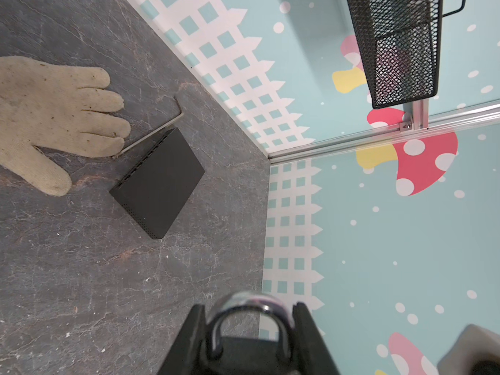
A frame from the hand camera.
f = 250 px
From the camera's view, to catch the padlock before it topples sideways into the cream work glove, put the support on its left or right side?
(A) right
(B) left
B
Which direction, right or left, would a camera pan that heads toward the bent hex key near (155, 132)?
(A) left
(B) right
A
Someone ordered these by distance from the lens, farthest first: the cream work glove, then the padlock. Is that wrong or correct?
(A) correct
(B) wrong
A
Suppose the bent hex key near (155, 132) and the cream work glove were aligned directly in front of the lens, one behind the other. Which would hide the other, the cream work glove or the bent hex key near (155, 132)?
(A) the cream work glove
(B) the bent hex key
A
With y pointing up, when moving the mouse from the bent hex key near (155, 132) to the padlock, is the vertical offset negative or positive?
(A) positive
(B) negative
B
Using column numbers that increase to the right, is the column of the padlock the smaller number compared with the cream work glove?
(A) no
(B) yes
A
